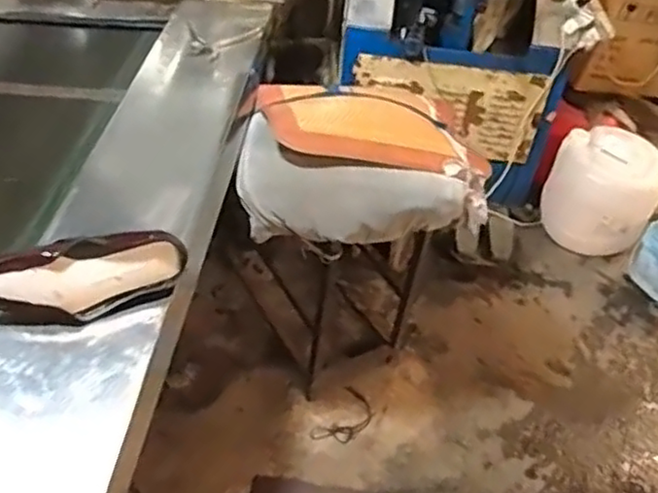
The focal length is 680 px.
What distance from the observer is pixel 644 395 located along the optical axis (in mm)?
1837

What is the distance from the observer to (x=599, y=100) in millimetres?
2598

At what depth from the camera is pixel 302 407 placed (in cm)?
190.6

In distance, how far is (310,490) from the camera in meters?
1.703

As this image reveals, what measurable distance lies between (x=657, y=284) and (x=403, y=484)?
1.061 m

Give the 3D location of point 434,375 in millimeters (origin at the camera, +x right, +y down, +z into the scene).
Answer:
(303, 369, 1941)

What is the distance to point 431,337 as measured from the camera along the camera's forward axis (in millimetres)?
2012

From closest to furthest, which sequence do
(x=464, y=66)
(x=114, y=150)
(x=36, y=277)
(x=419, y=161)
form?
1. (x=36, y=277)
2. (x=419, y=161)
3. (x=114, y=150)
4. (x=464, y=66)

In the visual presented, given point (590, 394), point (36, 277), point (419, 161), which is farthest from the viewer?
point (590, 394)

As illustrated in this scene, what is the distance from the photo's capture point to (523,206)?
2392mm

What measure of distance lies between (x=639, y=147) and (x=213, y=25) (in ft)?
4.660

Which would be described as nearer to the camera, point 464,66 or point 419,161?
point 419,161

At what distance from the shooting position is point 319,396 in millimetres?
1931

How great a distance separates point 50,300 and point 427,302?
1.475 m

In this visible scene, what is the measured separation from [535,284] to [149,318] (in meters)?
1.526

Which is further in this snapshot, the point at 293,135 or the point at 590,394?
the point at 590,394

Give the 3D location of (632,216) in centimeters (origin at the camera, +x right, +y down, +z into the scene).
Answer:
(95.6, -9.4, 213.2)

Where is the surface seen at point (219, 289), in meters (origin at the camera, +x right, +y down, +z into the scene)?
(-0.379, 0.149, 2.349)

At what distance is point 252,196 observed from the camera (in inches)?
52.71

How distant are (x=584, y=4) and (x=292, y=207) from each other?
112.3 cm

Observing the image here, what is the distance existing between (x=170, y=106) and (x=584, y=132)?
4.489ft

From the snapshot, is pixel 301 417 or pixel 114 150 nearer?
pixel 114 150

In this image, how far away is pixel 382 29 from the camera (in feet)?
7.130
